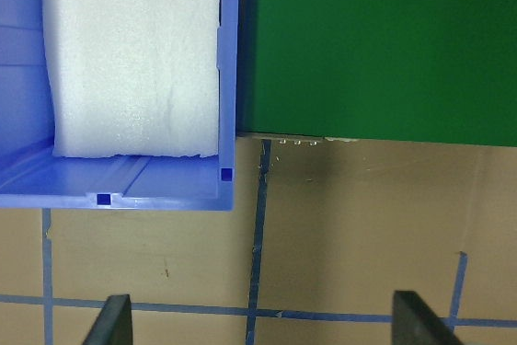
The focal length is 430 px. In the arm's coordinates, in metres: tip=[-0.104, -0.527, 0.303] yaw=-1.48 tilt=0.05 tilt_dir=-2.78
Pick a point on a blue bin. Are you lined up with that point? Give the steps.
Blue bin: pixel (17, 173)
Where the gripper would land: (234, 156)
Offset right in the picture ~ -0.190 m
Offset up in the picture ~ 0.006 m, after correcting for the viewing angle (in raw pixels, the point is below the landing spot)
Picture right, in the arm's axes = (cos(yaw), sin(yaw)) = (cos(-1.48), sin(-1.48)) = (0.091, -0.996)
Picture up, in the arm's axes = (-sin(yaw), cos(yaw)) = (0.996, 0.091)
Move = offset right * picture right + offset up * picture up = -0.190 * (0.091, -0.996) + 0.006 * (0.996, 0.091) = (-0.011, 0.190) m
New position = tip + move = (-0.104, -0.527) + (-0.011, 0.190) = (-0.115, -0.337) m
Length of the move = sqrt((-0.011)**2 + 0.190**2) = 0.190 m
Lined up (within 0.02 m)? 0.190 >= 0.02, so no
